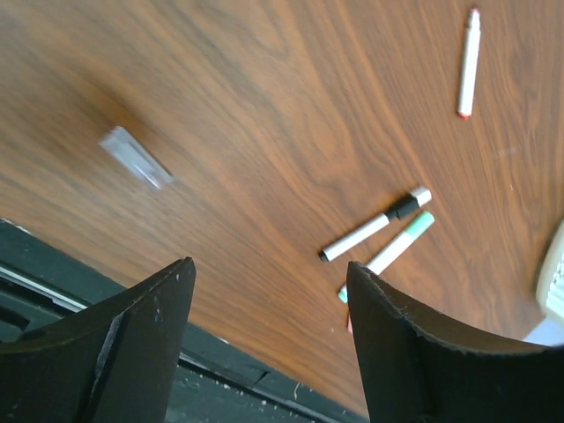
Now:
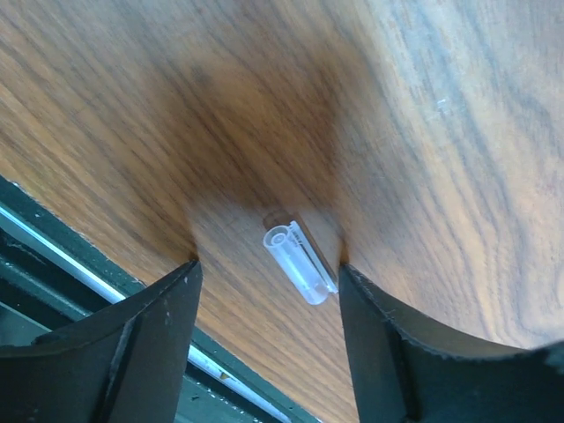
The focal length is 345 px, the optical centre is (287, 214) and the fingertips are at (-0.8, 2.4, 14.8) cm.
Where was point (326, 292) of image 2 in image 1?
[162, 180]
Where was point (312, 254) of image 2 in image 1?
[141, 151]
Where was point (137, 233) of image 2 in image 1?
out of view
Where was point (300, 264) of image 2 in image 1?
[134, 157]
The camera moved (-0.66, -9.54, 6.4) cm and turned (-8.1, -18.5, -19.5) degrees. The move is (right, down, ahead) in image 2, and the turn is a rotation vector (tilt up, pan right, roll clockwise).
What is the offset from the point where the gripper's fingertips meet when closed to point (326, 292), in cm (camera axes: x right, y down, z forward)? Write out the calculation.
In image 1: (162, 180)
Lens distortion: small
Without the rotation = (162, 180) rotated by (8.1, 18.5, 19.5) degrees = (301, 113)
Shift in y = 113 - 292 = -179 px
Pixels from centre = 113 - 214 = -101 px
Depth = (focal length * move down - pixels from centre * move ahead) / shift = (345 * (-9.54) - (-101) * 6.4) / (-179) = (-3291.3 - (-646.4)) / (-179) = -2644.9 / (-179) = 14.8 cm
Right of the camera = (x - centre x) * depth / focal length = (326 - 287) * 14.8 / 345 = 1.7 cm
Down from the camera = (y - centre y) * depth / focal length = (292 - 214) * 14.8 / 345 = 3.3 cm
From the fingertips = (right, down, depth) - fingertips = (1.7, 3.3, 14.8) - (-0.8, 2.4, 14.8) = (2.5, 0.9, 0.0) cm
Would closing now pinch that exact spot? maybe
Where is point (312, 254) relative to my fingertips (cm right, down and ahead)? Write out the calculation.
In image 1: (141, 151)
Lens distortion: small
Without the rotation = (141, 151) rotated by (8.1, 18.5, 19.5) degrees = (291, 79)
Shift in y = 79 - 254 = -175 px
Pixels from centre = 79 - 214 = -135 px
Depth = (focal length * move down - pixels from centre * move ahead) / shift = (345 * (-9.54) - (-135) * 6.4) / (-175) = (-3291.3 - (-864)) / (-175) = -2427.3 / (-175) = 13.9 cm
Right of the camera = (x - centre x) * depth / focal length = (312 - 287) * 13.9 / 345 = 1.0 cm
Down from the camera = (y - centre y) * depth / focal length = (254 - 214) * 13.9 / 345 = 1.6 cm
From the fingertips = (right, down, depth) - fingertips = (1.0, 1.6, 13.9) - (-0.8, 2.4, 14.8) = (1.8, -0.8, -0.9) cm
Would closing now pinch that exact spot? maybe
